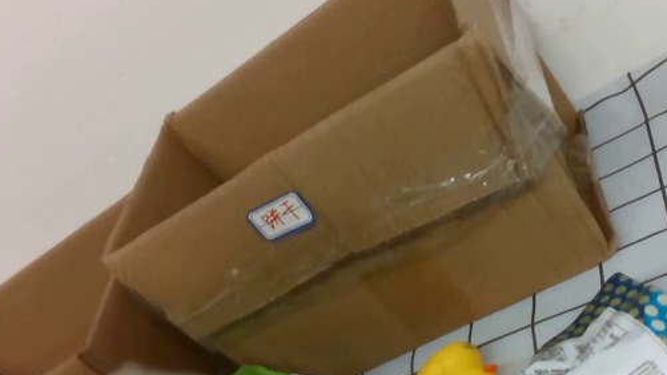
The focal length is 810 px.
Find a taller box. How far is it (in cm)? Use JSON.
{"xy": [372, 188], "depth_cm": 46.4}
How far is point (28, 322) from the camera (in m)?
0.79
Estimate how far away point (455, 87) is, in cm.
42.1
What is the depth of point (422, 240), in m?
0.50
